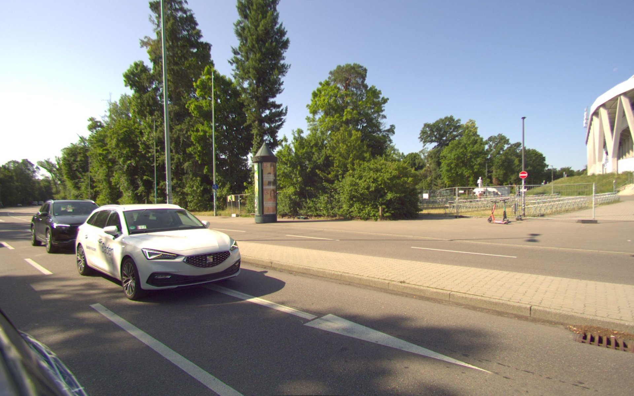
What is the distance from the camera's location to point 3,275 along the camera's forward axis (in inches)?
269

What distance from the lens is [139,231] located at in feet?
17.9

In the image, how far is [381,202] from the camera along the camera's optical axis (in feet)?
70.1

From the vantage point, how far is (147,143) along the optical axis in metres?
45.5

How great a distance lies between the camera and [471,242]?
40.8ft

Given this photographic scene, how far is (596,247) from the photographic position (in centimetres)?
1058

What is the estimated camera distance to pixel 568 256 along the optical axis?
8.90 metres

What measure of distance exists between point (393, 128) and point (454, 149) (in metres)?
31.5

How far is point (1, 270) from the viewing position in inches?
296

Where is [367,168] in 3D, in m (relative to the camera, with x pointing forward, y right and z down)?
(22.72, 3.82, -1.91)

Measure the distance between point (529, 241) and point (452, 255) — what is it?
5.06 metres

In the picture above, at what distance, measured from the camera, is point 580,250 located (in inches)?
397

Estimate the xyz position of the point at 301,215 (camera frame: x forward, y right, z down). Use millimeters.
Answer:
(25981, -803, 1411)

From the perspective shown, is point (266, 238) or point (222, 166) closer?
point (266, 238)

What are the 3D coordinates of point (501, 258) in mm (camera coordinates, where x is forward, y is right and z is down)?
(8455, 4854, 1543)

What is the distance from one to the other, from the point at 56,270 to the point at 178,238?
418cm

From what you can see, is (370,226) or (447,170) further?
(447,170)

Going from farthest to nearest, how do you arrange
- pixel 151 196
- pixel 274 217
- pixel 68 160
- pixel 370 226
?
pixel 68 160, pixel 151 196, pixel 274 217, pixel 370 226

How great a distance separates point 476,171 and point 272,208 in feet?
200

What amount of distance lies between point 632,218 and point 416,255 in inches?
655

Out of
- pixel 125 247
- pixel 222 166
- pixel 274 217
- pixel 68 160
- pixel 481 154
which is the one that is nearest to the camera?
pixel 125 247

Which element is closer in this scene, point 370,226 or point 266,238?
point 266,238

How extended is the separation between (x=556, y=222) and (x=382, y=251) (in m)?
13.3
